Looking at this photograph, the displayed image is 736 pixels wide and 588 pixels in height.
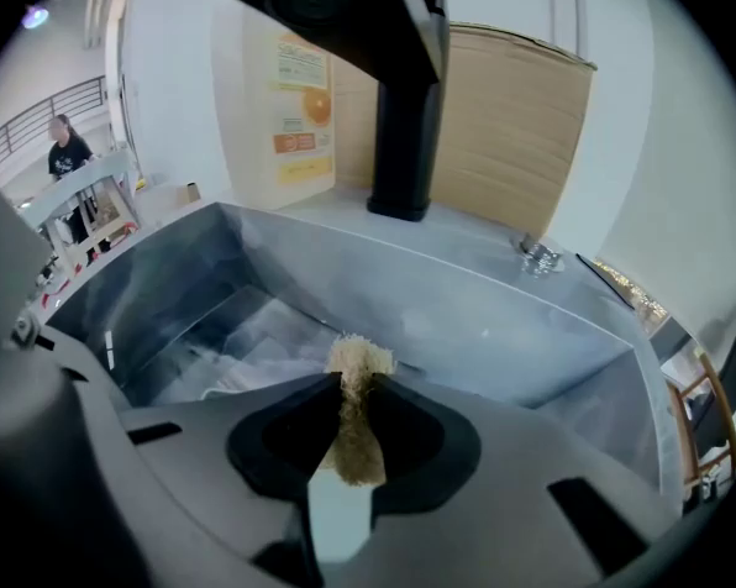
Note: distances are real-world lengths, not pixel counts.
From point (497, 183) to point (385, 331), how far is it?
193 millimetres

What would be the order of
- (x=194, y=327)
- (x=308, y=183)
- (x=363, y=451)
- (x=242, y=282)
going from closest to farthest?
(x=363, y=451), (x=308, y=183), (x=194, y=327), (x=242, y=282)

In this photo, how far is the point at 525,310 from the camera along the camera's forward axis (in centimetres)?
9.2

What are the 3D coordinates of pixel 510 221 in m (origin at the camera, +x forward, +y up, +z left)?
(0.173, 0.079, -0.161)

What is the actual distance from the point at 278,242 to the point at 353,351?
0.408 ft

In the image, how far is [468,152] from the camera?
0.15 m

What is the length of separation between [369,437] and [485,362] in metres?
0.10

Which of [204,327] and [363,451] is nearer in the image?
[363,451]

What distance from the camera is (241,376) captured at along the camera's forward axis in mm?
165

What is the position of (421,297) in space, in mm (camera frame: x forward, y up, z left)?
(125, -2, -37)

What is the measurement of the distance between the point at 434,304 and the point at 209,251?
26.0 cm

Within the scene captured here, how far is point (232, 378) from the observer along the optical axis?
0.527 feet

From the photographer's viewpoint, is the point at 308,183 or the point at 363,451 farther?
the point at 308,183

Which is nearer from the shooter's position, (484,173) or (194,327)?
(484,173)

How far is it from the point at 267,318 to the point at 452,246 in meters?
0.23

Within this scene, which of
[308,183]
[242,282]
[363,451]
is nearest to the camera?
[363,451]

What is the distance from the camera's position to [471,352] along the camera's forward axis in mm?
135

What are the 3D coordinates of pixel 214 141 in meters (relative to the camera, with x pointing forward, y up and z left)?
(0.317, 0.407, 0.411)

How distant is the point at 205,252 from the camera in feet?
0.60

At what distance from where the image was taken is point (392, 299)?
0.459 feet

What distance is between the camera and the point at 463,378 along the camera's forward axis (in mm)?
162

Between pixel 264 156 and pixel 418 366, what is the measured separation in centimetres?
23.2

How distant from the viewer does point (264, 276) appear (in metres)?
0.22
